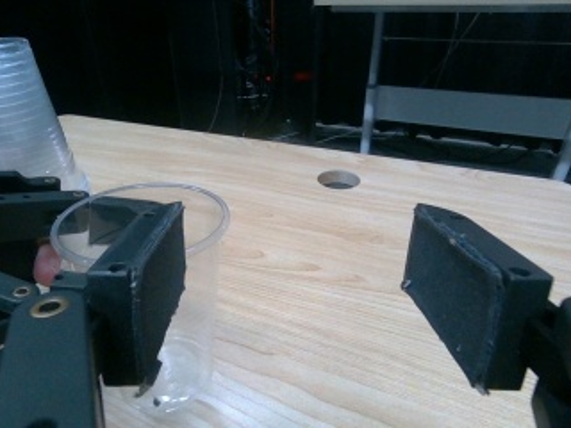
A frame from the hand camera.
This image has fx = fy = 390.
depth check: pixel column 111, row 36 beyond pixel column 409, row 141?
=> no
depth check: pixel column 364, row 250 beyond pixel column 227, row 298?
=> yes
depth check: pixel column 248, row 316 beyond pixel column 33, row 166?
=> yes
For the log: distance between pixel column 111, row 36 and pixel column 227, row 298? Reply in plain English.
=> Measured in 3D, the distance from pixel column 111, row 36 to pixel column 227, row 298 is 61.6 inches.
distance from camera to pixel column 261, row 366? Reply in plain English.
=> Pixel column 261, row 366 lies at roughly 9.7 inches from the camera.
